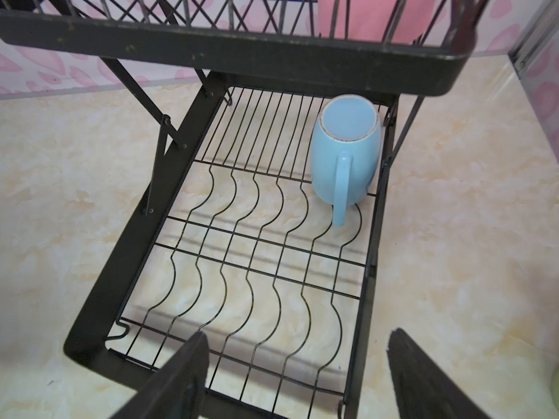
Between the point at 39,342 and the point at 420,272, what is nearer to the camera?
the point at 420,272

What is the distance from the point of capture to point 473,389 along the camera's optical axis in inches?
9.15

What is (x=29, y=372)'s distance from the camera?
1.045 ft

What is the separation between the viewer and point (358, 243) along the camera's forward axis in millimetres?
286

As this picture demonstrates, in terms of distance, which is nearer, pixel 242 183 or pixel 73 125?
pixel 242 183

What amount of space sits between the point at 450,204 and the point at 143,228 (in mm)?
407

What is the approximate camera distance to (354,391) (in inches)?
7.77

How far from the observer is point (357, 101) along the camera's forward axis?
0.230m

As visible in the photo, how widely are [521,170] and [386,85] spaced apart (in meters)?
0.358

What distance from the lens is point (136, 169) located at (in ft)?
1.362

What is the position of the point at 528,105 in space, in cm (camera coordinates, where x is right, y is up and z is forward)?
(39.1, 15.2, 34.1)

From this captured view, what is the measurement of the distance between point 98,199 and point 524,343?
607mm

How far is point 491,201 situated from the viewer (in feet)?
0.979

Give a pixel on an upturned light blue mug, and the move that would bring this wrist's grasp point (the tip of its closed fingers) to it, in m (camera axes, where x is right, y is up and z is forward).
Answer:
(345, 152), offset (0.056, 0.102, 0.126)

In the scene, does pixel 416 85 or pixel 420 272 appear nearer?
pixel 416 85

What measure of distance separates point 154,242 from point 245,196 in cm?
13.5

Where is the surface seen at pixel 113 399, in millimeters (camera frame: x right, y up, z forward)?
(-195, -209, 289)

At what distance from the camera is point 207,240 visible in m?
0.324
